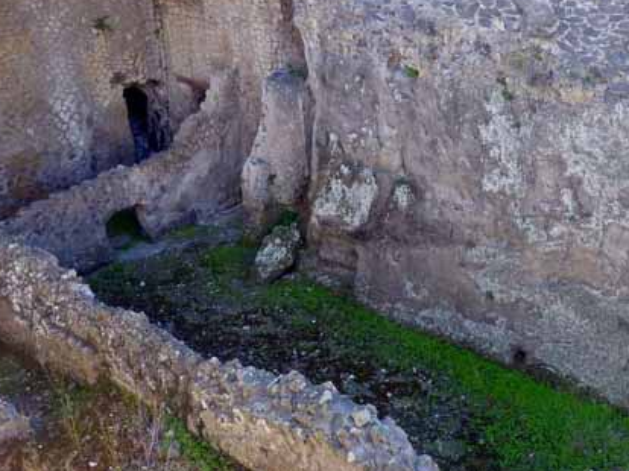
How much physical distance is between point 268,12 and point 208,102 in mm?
1597

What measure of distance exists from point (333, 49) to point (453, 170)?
1976 mm

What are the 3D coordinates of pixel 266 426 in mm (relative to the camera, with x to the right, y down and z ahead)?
(-330, 1329, 6871)

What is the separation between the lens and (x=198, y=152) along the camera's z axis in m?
12.1

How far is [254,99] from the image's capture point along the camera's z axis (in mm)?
11949

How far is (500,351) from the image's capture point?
956 cm

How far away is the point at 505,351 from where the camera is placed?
31.2ft

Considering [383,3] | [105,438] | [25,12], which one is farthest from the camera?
[25,12]

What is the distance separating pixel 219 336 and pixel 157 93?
4.79 m

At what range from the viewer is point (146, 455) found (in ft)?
24.7

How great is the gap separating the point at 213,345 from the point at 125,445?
2320 millimetres

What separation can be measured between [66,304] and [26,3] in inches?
183

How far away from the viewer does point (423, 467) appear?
629 centimetres

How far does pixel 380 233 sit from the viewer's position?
402 inches

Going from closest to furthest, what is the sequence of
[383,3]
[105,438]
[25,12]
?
[105,438] < [383,3] < [25,12]

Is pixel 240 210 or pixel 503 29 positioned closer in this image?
pixel 503 29

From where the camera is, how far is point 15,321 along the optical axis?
948 centimetres

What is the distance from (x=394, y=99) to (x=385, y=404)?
3.04m

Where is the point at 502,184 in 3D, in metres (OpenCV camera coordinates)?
(1.78, -0.48, 9.05)

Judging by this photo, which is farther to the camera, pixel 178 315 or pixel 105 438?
pixel 178 315

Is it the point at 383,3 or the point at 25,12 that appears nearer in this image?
the point at 383,3

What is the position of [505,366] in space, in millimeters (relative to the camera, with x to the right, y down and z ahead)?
(1882, 1292, 9508)

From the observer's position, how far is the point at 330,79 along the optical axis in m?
10.4
